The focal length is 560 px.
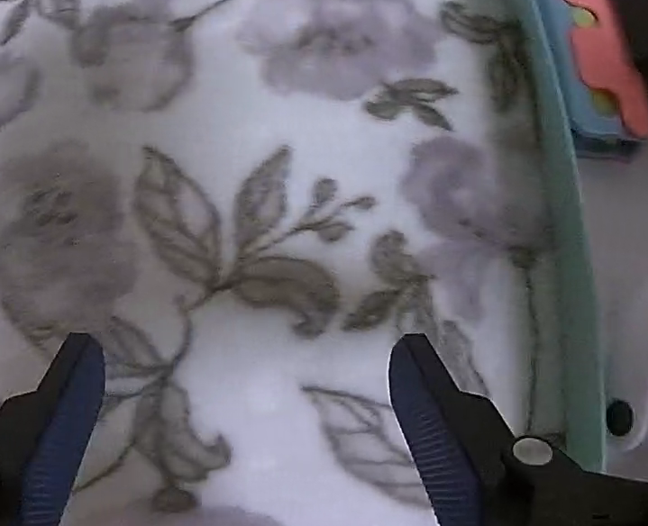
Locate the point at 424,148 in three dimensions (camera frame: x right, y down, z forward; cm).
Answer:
(3.4, -3.7, 18.0)

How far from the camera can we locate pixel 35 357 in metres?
0.17

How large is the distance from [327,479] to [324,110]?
0.12 metres

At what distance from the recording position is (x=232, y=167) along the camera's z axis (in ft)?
0.60

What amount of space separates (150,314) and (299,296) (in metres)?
0.05

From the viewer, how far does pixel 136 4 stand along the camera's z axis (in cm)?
20.4

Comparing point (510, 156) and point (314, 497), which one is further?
point (510, 156)

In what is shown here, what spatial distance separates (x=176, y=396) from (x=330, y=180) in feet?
0.28

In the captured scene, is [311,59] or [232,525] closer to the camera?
[232,525]

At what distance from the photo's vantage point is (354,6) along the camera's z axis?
7.81 inches

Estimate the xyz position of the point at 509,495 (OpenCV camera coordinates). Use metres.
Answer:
(0.029, 0.036, 0.077)

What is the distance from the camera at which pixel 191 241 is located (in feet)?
0.58

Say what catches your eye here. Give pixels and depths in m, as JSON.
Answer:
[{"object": "tray", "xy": [543, 88], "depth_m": 0.170}, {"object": "floral cloth", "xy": [66, 124], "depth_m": 0.190}]

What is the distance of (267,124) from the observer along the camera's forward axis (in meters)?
0.19

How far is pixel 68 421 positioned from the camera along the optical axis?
8.8 centimetres

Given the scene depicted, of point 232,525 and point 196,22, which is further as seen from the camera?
point 196,22

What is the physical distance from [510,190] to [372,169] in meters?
0.05

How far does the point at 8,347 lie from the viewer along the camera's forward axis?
0.17 metres
